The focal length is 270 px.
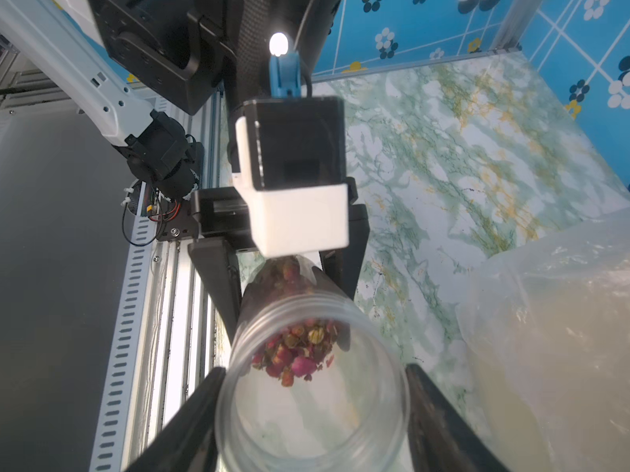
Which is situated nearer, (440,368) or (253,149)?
(253,149)

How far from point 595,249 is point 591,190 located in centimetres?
44.9

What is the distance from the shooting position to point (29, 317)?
39.2 centimetres

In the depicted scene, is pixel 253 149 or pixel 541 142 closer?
pixel 253 149

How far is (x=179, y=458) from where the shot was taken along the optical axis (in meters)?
0.064

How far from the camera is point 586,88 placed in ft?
1.678

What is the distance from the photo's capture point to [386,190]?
0.479 m

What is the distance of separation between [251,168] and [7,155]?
30.53 inches

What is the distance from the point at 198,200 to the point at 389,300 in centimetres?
32.9

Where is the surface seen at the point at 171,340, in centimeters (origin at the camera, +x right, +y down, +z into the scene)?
(-20.9, 14.1, 37.9)

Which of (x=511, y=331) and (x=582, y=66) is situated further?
(x=582, y=66)

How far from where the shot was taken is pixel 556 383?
0.162 metres

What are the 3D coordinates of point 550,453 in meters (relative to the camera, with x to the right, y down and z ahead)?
(0.137, 0.119, 0.163)

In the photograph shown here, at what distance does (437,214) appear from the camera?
458mm

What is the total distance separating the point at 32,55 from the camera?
0.836 ft

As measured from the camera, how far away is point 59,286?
0.410m

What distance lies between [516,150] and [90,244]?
0.782 metres

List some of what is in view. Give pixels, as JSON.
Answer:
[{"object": "moldy dried flower tea", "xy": [295, 347]}]
